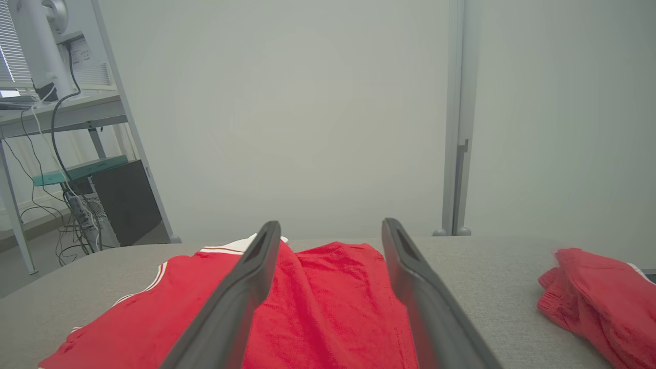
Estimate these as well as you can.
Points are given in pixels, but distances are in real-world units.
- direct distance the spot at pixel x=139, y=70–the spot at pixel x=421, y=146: 86 centimetres
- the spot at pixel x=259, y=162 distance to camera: 79 centimetres
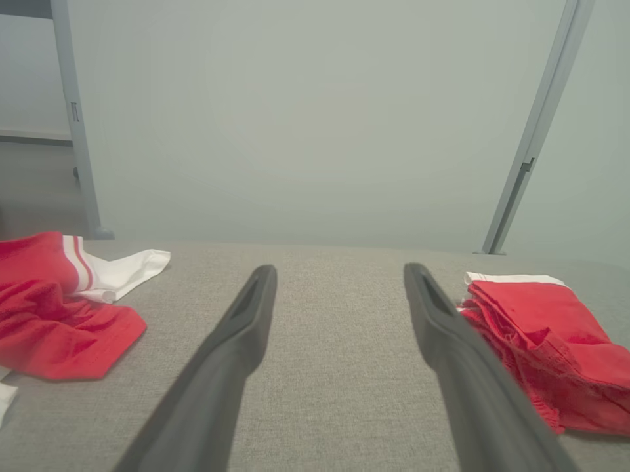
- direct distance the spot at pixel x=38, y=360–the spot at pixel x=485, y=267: 51 centimetres
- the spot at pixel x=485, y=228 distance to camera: 84 centimetres
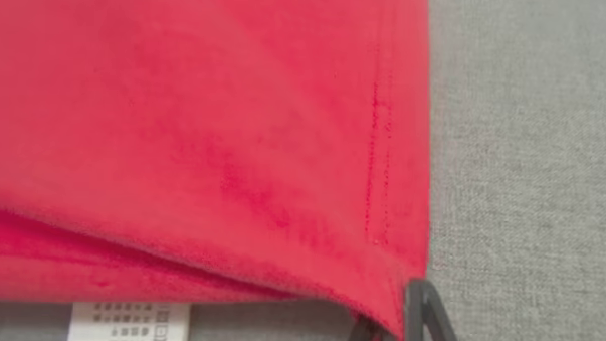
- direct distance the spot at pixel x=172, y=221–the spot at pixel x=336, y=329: 4 centimetres
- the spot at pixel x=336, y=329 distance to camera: 11 centimetres
